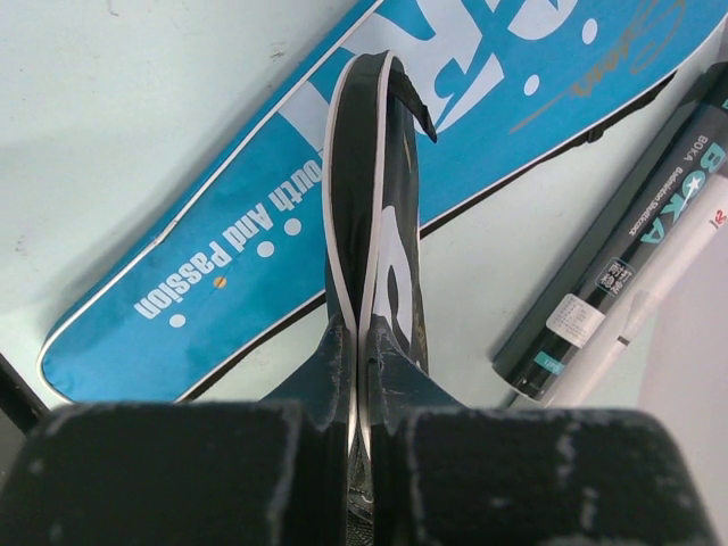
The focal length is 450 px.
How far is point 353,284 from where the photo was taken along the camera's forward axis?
0.462 feet

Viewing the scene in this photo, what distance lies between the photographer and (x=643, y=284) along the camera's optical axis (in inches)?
19.54

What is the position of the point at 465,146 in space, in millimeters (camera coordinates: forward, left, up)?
(355, -78, 104)

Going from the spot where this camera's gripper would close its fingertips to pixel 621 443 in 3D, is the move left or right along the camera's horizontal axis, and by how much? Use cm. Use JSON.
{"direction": "right", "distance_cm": 2.1}

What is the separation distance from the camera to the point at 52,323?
300 mm

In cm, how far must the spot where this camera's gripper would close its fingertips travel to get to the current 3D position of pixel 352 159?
5.9

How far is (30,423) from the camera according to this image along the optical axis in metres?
0.33

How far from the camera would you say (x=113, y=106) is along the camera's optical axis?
0.26 m

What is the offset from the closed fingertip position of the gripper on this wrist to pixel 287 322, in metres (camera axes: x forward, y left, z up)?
(0.228, 0.067, -0.021)

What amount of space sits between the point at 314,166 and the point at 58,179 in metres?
0.16

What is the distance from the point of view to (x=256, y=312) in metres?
0.34

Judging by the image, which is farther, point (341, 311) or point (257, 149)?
point (257, 149)

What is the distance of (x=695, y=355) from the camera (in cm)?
63.6

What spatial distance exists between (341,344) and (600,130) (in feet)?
1.39

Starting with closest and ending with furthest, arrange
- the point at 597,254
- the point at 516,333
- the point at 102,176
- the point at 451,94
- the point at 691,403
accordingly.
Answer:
the point at 102,176, the point at 451,94, the point at 597,254, the point at 516,333, the point at 691,403

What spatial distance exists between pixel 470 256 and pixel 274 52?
259 mm

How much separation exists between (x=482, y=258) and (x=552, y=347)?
0.13 meters

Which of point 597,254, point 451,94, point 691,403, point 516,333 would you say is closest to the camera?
point 451,94

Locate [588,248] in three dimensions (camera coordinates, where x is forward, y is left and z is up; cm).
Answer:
(48.0, -24.0, 3.0)

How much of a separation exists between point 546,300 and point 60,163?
457 millimetres

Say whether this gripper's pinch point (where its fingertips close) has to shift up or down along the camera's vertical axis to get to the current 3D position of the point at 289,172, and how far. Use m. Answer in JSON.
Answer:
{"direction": "up", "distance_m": 0.087}

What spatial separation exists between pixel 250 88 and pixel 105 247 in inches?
5.62

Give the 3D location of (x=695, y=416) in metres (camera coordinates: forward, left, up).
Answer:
(0.676, -0.504, -0.216)

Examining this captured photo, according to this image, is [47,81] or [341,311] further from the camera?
[47,81]

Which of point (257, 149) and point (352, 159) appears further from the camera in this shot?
point (257, 149)

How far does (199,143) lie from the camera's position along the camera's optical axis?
0.29 meters

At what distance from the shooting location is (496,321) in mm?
504
